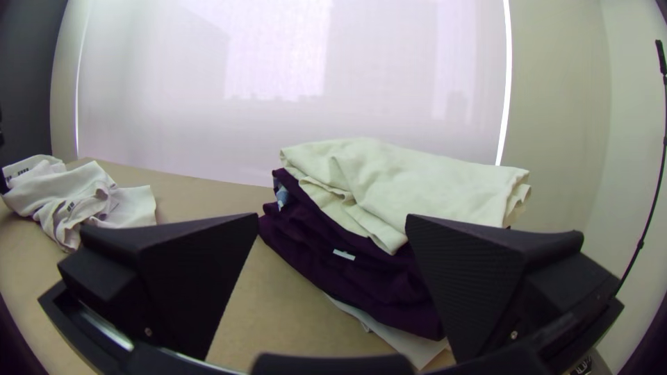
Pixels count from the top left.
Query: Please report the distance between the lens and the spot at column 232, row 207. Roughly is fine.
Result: 17 in
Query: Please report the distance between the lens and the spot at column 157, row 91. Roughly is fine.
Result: 25 in
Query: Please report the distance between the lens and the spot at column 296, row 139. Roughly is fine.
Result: 26 in
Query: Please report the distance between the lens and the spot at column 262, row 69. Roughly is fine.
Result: 24 in
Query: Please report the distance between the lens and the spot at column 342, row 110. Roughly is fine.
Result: 25 in
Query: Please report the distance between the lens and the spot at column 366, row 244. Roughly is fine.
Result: 8 in
